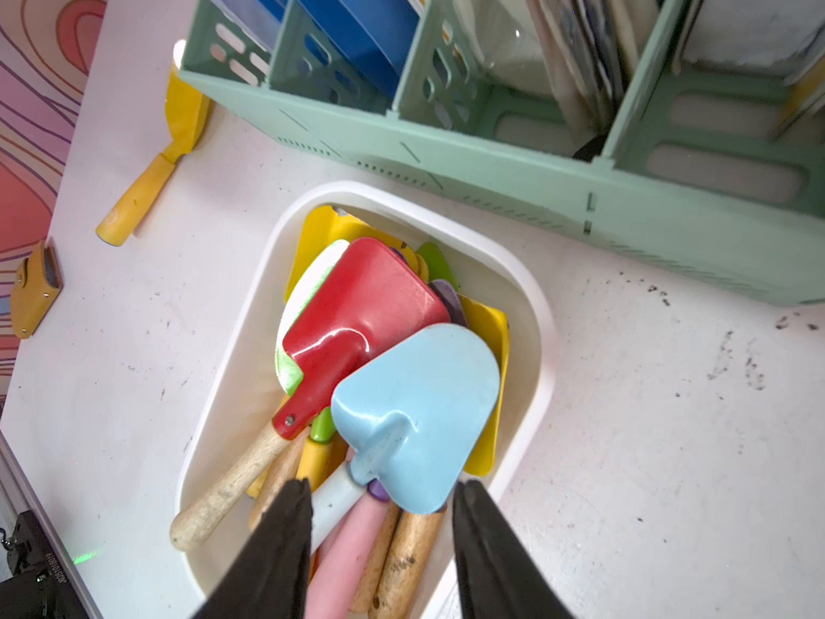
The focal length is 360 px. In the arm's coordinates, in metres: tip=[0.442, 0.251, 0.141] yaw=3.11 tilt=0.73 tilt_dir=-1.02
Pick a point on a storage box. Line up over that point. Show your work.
Storage box: pixel (240, 374)
Where the gripper would land: (465, 437)
Error right in the picture ≈ -0.145 m
Error up in the picture ≈ 0.021 m
Picture right, in the arm's axes = (cos(yaw), sin(yaw)) = (cos(3.11), sin(3.11)) = (-1.000, 0.032)
Picture up, in the arm's axes = (-sin(yaw), cos(yaw)) = (-0.032, -1.000)
Move = error right × picture right + error up × picture up = -0.145 × (-1.000, 0.032) + 0.021 × (-0.032, -1.000) = (0.144, -0.026) m
New position = tip + move = (0.442, 0.251) + (0.144, -0.026) = (0.586, 0.225) m
Length of the move = √(0.144² + (-0.026)²) = 0.146 m
Lined up before the move (within 0.02 m)? 0.146 ≥ 0.02, so no
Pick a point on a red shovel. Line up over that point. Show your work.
Red shovel: pixel (372, 304)
Where the gripper would land: (465, 437)
Error right in the picture ≈ -0.047 m
Error up in the picture ≈ 0.059 m
Picture right, in the arm's axes = (cos(yaw), sin(yaw)) = (cos(3.11), sin(3.11)) = (-1.000, 0.032)
Picture up, in the arm's axes = (-sin(yaw), cos(yaw)) = (-0.032, -1.000)
Move = error right × picture right + error up × picture up = -0.047 × (-1.000, 0.032) + 0.059 × (-0.032, -1.000) = (0.045, -0.061) m
New position = tip + move = (0.442, 0.251) + (0.045, -0.061) = (0.487, 0.190) m
Length of the move = √(0.045² + (-0.061)²) = 0.076 m
Lined up before the move (within 0.02 m)? 0.076 ≥ 0.02, so no
